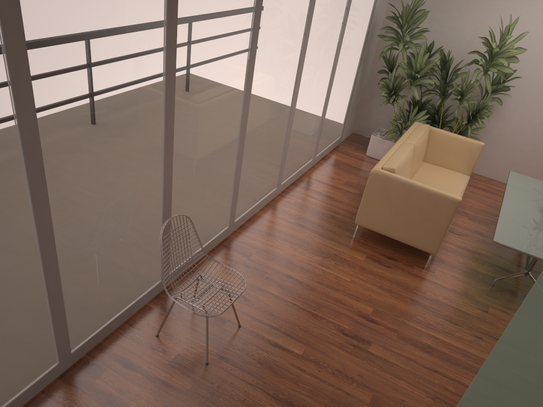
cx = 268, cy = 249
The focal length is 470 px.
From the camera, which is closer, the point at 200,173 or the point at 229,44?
the point at 229,44

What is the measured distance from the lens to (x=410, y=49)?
6.44 m

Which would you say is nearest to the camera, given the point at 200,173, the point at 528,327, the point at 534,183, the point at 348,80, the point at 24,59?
the point at 24,59

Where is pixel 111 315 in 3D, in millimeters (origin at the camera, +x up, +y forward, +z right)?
(-473, 3322, -1111)

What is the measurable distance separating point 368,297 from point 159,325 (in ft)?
6.02

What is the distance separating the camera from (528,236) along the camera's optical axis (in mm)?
4348

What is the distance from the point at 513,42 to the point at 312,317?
4.02m

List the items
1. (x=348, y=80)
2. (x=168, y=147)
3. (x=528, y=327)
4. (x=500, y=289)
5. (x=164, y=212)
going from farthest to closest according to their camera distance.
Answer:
(x=348, y=80)
(x=500, y=289)
(x=164, y=212)
(x=168, y=147)
(x=528, y=327)

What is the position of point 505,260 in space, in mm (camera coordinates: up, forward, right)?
(-124, 5014, 2539)

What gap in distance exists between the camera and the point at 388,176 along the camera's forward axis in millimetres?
4433

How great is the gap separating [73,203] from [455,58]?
5.61 m

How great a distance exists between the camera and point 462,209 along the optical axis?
5817mm

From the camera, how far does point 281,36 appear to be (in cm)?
395

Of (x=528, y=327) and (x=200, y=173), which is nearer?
(x=528, y=327)

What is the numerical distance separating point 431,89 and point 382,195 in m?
2.42

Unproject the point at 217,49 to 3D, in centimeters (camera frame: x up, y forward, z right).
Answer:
(136, 319, -35)

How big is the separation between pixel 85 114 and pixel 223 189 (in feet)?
5.99

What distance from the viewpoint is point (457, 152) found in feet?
18.5

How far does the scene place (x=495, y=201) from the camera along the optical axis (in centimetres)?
616

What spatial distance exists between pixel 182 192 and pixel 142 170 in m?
0.57

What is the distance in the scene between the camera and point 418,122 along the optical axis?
5771 millimetres

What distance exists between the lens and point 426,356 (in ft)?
12.1

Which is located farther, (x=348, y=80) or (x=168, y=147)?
(x=348, y=80)
